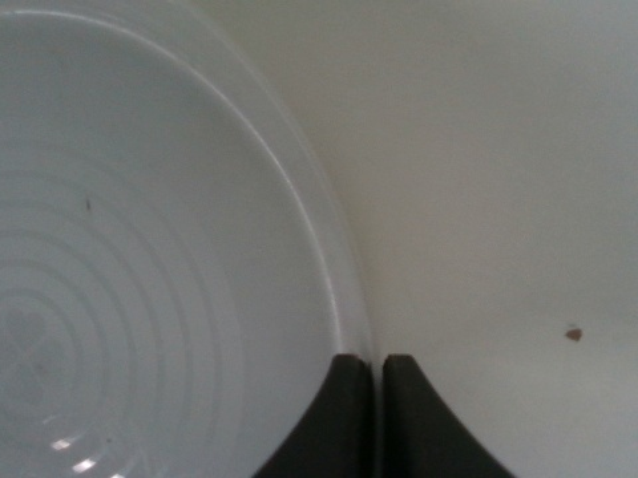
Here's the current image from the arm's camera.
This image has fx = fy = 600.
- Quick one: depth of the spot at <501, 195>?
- 12.6 cm
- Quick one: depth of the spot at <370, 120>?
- 13.2 cm
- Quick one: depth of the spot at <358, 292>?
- 13.2 cm
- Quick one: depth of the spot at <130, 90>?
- 14.1 cm
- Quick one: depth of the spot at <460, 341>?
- 12.8 cm
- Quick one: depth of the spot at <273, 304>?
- 13.4 cm
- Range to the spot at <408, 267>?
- 13.0 cm
